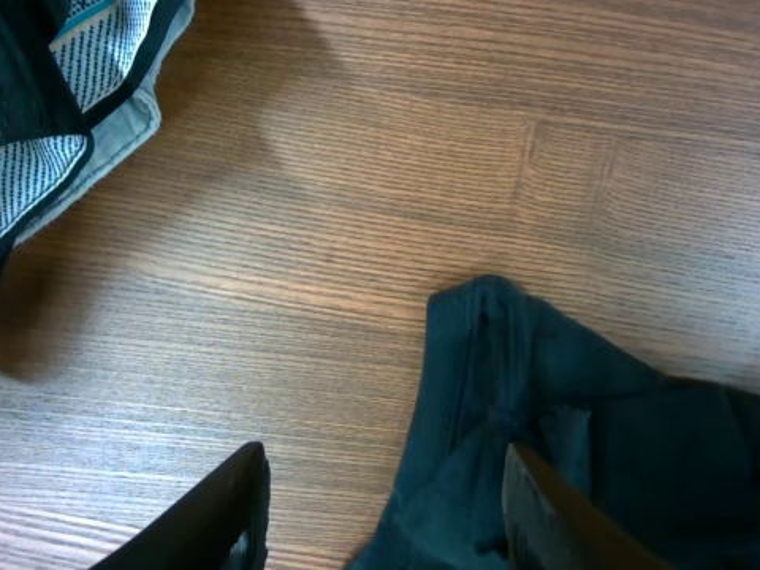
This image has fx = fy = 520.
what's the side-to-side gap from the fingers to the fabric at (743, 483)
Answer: 16.6 cm to the right
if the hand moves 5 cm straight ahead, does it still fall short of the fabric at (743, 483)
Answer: Yep
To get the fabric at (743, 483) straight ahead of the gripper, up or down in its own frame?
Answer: Down
